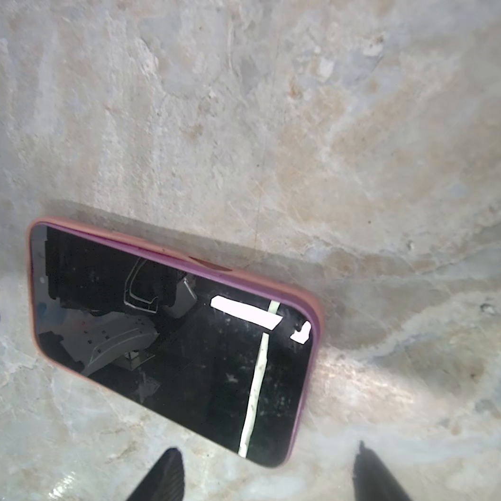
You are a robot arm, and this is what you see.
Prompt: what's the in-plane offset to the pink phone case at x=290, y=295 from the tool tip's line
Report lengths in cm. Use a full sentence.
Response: The horizontal and vertical correction to target the pink phone case is 1.0 centimetres right and 3.0 centimetres up.

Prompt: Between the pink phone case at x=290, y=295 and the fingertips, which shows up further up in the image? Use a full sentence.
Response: In the image, the pink phone case at x=290, y=295 appears further up.

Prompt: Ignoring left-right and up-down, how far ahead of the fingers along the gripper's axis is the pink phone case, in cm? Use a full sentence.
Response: The fingertips would come level with the pink phone case after a forward move of 4.5 centimetres.

